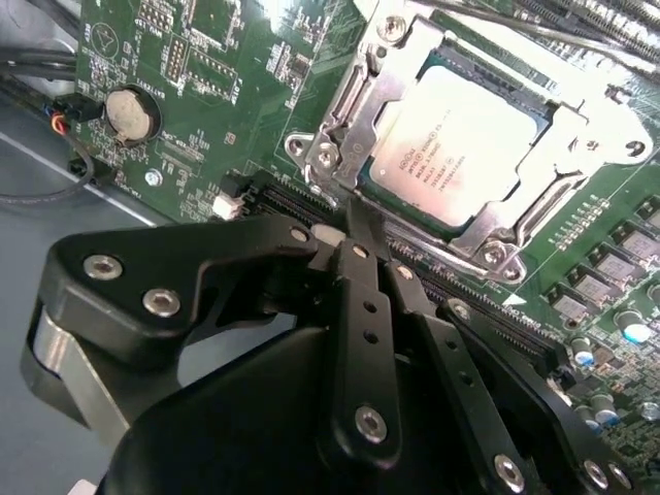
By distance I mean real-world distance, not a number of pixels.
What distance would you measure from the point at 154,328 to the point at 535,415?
8.6 cm

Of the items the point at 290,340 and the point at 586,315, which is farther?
the point at 586,315

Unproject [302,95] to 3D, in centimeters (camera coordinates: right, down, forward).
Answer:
(-0.9, -5.3, 14.5)

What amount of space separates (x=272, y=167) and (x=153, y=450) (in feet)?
0.402

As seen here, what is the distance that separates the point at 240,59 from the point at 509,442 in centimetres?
14.0

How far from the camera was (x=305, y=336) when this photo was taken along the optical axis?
0.088 m

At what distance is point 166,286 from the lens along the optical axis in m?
0.076

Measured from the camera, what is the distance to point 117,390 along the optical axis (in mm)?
66

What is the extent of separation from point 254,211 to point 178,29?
2.82 inches

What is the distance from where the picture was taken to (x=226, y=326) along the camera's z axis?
0.104 meters

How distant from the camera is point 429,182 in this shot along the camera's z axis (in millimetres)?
139

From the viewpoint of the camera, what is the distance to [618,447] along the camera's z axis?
18.1 cm

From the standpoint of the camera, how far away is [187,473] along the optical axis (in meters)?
0.053

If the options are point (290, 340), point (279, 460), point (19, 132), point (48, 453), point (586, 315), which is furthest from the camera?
point (19, 132)

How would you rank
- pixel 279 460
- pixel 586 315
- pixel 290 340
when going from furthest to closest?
pixel 586 315
pixel 290 340
pixel 279 460

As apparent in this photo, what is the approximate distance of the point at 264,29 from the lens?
13.8 centimetres

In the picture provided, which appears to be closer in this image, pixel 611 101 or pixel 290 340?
pixel 290 340

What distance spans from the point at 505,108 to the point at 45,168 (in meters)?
0.190

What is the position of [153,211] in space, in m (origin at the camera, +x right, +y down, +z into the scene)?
(-0.082, -0.015, 0.189)

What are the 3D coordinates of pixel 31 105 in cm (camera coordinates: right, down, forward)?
(-14.7, -6.9, 20.0)

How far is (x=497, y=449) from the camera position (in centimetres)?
7.1

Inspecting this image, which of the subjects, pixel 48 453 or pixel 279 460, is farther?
pixel 48 453

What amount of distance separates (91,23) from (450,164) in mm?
145
